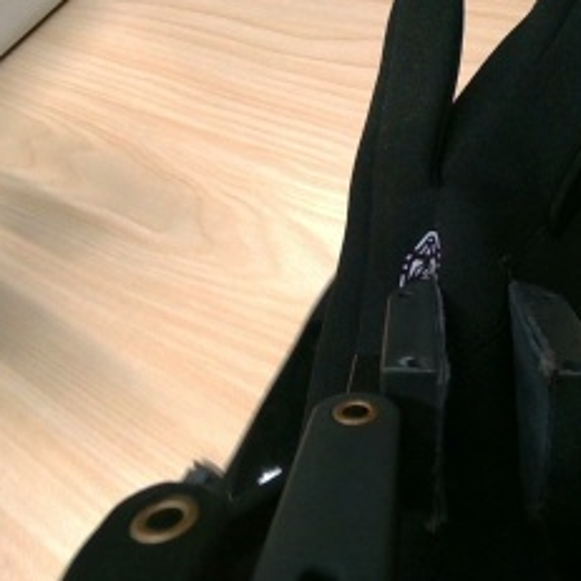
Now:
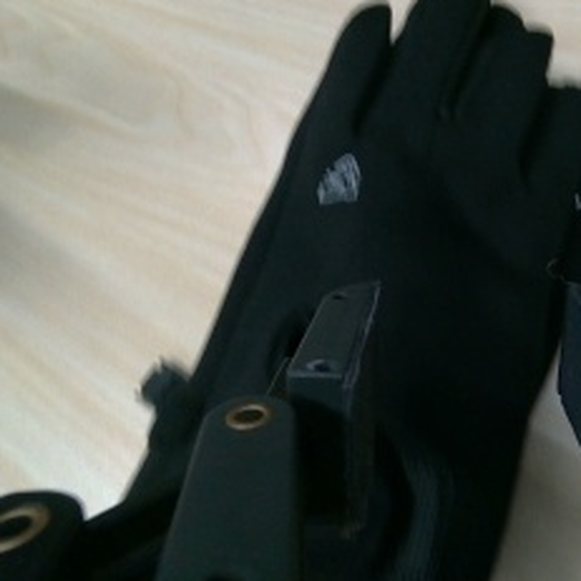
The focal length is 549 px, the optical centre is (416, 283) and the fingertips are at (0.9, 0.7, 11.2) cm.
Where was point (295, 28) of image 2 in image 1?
[301, 142]
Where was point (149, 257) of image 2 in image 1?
[179, 362]
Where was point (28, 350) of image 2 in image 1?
[69, 451]
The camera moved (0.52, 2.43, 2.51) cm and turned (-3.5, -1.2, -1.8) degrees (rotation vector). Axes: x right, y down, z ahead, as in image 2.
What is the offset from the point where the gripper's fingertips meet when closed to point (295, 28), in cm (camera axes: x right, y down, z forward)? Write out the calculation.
Match in image 1: (301, 142)
Lens distortion: small
Corrected for the turn = (301, 142) rotated by (3.5, 1.2, 1.8) degrees = (316, 103)
Disparity in y = 103 − 28 = 75 px
Pixels from centre = 103 − 283 = -180 px
Depth = (focal length × move down − pixels from centre × move ahead) / disparity = (549 × 2.43 − (-180) × 2.51) / 75 = (1334.07 − (-451.8)) / 75 = 1785.87 / 75 = 23.8 cm
Right of the camera = (x − centre x) × depth / focal length = (295 − 416) × 23.8 / 549 = -5.2 cm
Down from the camera = (y − centre y) × depth / focal length = (28 − 283) × 23.8 / 549 = -11.1 cm
Offset = (right, down, depth) − fingertips = (-5.2, -11.1, 23.8) − (0.9, 0.7, 11.2) = (-6.1, -11.8, 12.6) cm
Between the fingers? no
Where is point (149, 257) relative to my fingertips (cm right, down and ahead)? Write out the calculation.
Match in image 1: (179, 362)
Lens distortion: small
Corrected for the turn = (179, 362) rotated by (3.5, 1.2, 1.8) degrees = (192, 320)
Disparity in y = 320 − 257 = 63 px
Pixels from centre = 320 − 283 = 37 px
Depth = (focal length × move down − pixels from centre × move ahead) / disparity = (549 × 2.43 − 37 × 2.51) / 63 = (1334.07 − 92.87) / 63 = 1241.2 / 63 = 19.7 cm
Right of the camera = (x − centre x) × depth / focal length = (149 − 416) × 19.7 / 549 = -9.6 cm
Down from the camera = (y − centre y) × depth / focal length = (257 − 283) × 19.7 / 549 = -0.9 cm
Offset = (right, down, depth) − fingertips = (-9.6, -0.9, 19.7) − (0.9, 0.7, 11.2) = (-10.5, -1.6, 8.5) cm
Between the fingers? no
